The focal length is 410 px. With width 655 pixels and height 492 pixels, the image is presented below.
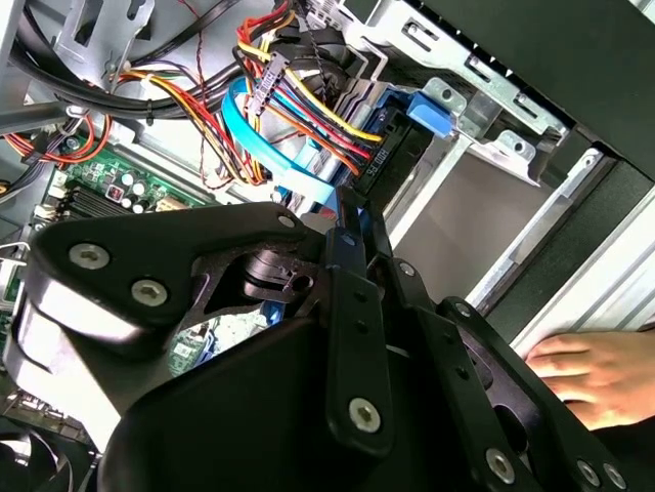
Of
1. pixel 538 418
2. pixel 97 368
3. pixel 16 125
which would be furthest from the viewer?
pixel 16 125

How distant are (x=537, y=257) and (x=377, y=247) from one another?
71 mm

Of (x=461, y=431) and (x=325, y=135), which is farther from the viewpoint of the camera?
(x=325, y=135)

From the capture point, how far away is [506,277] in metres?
0.165

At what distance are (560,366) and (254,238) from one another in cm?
36.6

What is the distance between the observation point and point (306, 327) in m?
0.089

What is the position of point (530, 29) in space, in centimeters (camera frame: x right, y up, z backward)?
(6.4, 6.8, -12.6)

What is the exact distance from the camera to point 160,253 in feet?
0.257

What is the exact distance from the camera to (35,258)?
65 mm

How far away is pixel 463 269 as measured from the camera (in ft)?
0.727

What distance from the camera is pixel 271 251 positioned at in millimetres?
107

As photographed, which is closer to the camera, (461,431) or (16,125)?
(461,431)

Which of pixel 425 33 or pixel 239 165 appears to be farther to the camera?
pixel 239 165

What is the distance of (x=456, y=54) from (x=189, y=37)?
206 mm

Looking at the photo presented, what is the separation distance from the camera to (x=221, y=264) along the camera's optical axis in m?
0.095

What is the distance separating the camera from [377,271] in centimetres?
13.2

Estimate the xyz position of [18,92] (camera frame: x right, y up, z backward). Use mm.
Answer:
(-159, 79, -208)

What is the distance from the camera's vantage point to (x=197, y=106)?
22.1 cm

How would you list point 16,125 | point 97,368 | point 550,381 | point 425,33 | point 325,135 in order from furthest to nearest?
point 550,381, point 16,125, point 325,135, point 425,33, point 97,368

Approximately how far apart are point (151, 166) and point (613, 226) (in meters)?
0.282

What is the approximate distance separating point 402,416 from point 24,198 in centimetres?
33.5

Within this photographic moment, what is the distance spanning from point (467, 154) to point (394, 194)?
0.142m

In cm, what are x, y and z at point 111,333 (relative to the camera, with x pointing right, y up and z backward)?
(-3.5, -1.5, -6.6)
